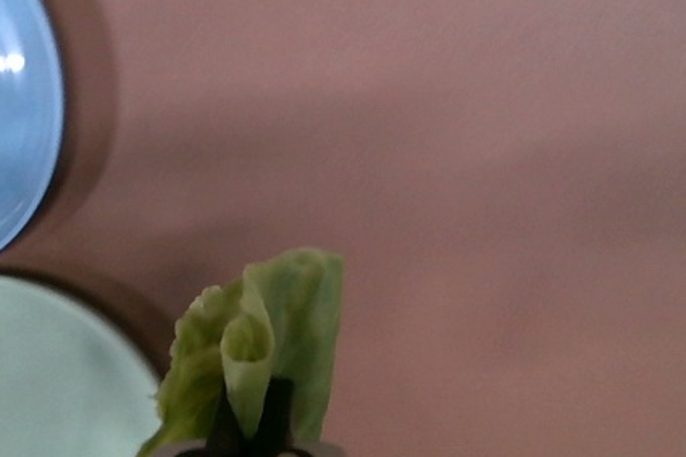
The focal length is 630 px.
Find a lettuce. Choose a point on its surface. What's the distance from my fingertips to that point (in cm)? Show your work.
Where the fingertips would meet: at (258, 409), depth ≈ 16.4 cm
Lettuce: at (265, 325), depth ≈ 14.2 cm
Ahead = object depth − fingertip depth = 14.2 − 16.4 = -2.2 cm
Right of the fingertips ≈ 0.3 cm
Down from the fingertips ≈ -2.7 cm
Straight-line distance = √(ahead² + right² + down²) = √((-2.2)² + 0.3² + (-2.7)²) = 3.5 cm
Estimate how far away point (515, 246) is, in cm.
28.7
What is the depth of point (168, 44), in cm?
29.1
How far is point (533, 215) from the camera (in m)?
0.283
